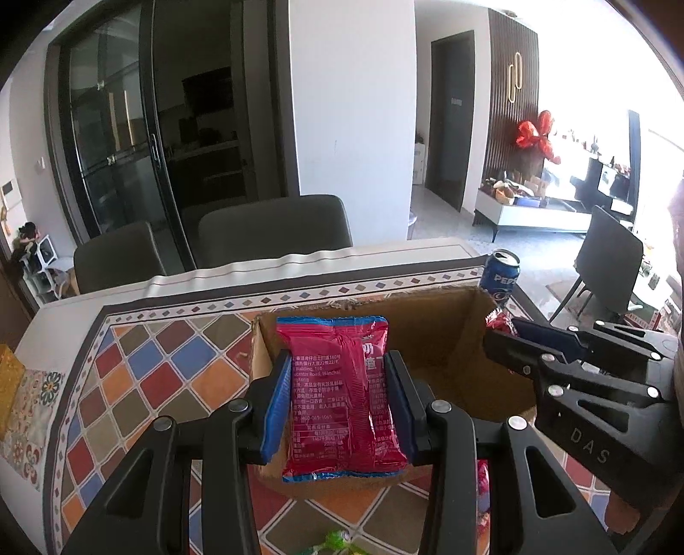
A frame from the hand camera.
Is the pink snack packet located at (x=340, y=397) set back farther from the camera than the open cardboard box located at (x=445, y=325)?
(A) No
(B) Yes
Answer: (A)
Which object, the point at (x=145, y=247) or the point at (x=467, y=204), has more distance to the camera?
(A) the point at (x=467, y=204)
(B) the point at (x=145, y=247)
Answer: (A)
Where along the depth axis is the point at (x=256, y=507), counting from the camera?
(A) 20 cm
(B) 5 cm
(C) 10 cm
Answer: (A)
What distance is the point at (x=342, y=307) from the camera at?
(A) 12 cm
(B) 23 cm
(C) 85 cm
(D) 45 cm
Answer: (B)
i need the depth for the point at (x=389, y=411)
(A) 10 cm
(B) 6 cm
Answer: (A)
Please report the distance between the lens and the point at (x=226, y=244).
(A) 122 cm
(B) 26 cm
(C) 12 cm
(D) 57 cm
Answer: (D)
